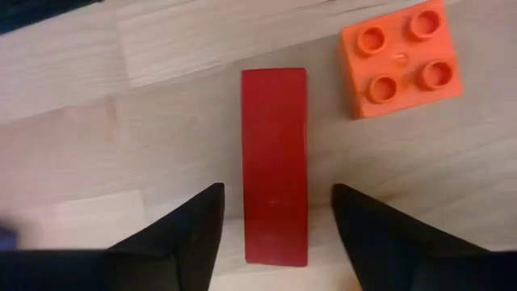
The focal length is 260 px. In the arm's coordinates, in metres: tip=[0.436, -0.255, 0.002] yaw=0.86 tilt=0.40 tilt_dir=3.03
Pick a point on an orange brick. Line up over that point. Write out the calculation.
Orange brick: at (400, 56)
Where the gripper would land: (284, 193)
Offset right in the image ≈ 0.040 m
Offset up in the image ≈ 0.048 m
Image right, in the arm's axes = (cos(yaw), sin(yaw)) = (cos(0.86), sin(0.86)) = (0.652, 0.758)
Image up, in the arm's axes = (-sin(yaw), cos(yaw)) = (-0.758, 0.652)
Move = offset right × image right + offset up × image up = 0.040 × (0.652, 0.758) + 0.048 × (-0.758, 0.652) = (-0.010, 0.062) m
Target = tip + move = (0.436, -0.255) + (-0.010, 0.062) = (0.426, -0.193) m
Length of the move = √((-0.010)² + 0.062²) = 0.063 m
Already lined up (within 0.02 m)? 0.063 ≥ 0.02, so no
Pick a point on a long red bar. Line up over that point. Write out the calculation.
Long red bar: at (275, 162)
Where the gripper would land: (284, 193)
Offset right in the image ≈ 0.000 m
Offset up in the image ≈ 0.014 m
Image right, in the arm's axes = (cos(yaw), sin(yaw)) = (cos(0.86), sin(0.86)) = (0.652, 0.758)
Image up, in the arm's axes = (-sin(yaw), cos(yaw)) = (-0.758, 0.652)
Move = offset right × image right + offset up × image up = 0.000 × (0.652, 0.758) + 0.014 × (-0.758, 0.652) = (-0.011, 0.009) m
Target = tip + move = (0.436, -0.255) + (-0.011, 0.009) = (0.425, -0.246) m
Length of the move = √((-0.011)² + 0.009²) = 0.014 m
Already lined up (within 0.02 m)? 0.014 < 0.02, so yes
